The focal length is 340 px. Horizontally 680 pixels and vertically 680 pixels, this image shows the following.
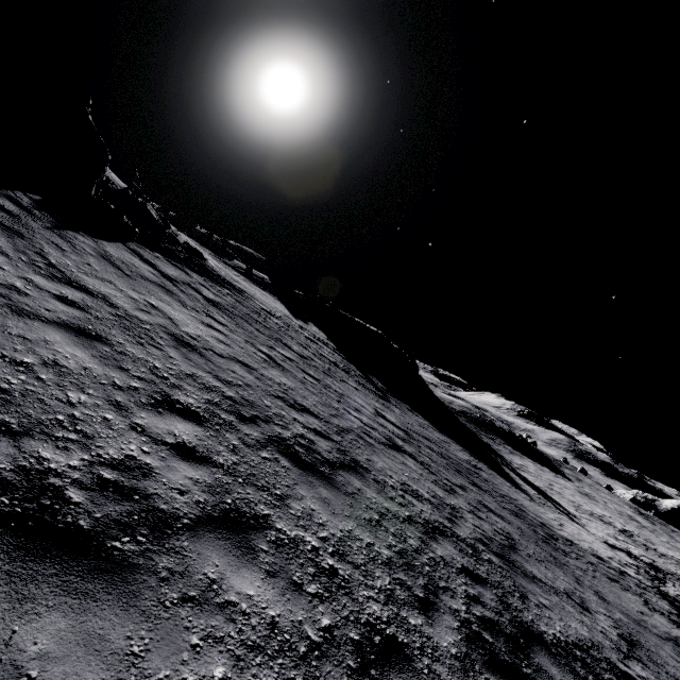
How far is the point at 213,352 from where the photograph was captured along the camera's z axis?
878 cm

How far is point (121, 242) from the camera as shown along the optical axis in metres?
12.7

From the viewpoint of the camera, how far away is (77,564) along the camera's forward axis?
2619 millimetres

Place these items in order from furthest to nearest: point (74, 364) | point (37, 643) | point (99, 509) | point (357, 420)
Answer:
point (357, 420), point (74, 364), point (99, 509), point (37, 643)

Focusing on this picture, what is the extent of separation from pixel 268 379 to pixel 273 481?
4.54m

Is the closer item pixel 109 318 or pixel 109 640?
pixel 109 640

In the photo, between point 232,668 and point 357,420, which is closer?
point 232,668

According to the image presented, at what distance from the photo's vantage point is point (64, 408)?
3.96 m

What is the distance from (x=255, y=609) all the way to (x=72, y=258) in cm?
900

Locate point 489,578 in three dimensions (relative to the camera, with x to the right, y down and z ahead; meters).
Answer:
(3.04, 4.86, 6.93)

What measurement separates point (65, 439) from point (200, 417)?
6.99 ft

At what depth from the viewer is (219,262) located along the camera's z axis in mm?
32062

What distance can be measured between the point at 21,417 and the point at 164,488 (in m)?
1.60

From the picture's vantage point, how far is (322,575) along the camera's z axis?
412 centimetres

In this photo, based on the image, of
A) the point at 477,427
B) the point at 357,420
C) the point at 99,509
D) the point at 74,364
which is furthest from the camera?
the point at 477,427

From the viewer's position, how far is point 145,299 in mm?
9234

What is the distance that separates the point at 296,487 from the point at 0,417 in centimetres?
380

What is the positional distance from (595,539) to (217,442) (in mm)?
24329

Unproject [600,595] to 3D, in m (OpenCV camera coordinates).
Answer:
(8.25, 8.08, 10.75)

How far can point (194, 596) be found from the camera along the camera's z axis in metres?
2.96

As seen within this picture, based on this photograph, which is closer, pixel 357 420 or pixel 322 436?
pixel 322 436

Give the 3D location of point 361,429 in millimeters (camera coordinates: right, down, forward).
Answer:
(700, 2886, 10930)

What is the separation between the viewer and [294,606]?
349 centimetres
